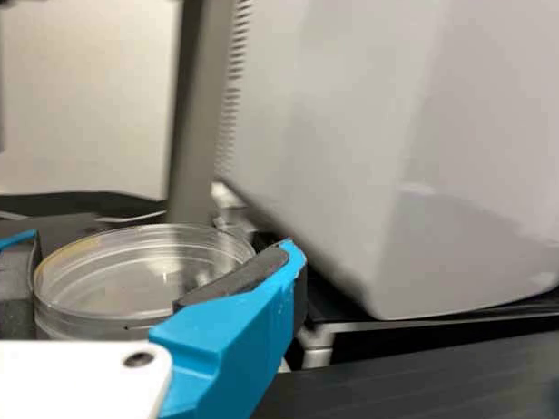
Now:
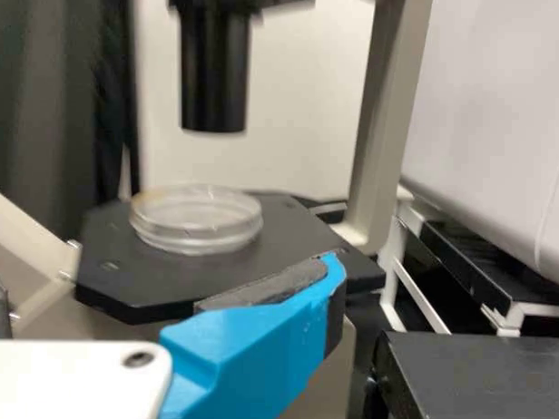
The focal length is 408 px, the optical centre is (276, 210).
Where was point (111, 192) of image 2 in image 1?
out of view
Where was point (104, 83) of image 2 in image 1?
out of view
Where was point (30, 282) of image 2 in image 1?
out of view
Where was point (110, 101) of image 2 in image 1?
out of view
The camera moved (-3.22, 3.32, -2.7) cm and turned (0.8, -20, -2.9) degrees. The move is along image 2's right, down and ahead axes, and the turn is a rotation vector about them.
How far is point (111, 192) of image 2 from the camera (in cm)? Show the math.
Same point in image 1: out of view, so can't triangulate
Depth ≈ 100.7 cm
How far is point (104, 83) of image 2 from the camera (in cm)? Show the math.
Same point in image 1: out of view, so can't triangulate
Depth ≈ 92.5 cm
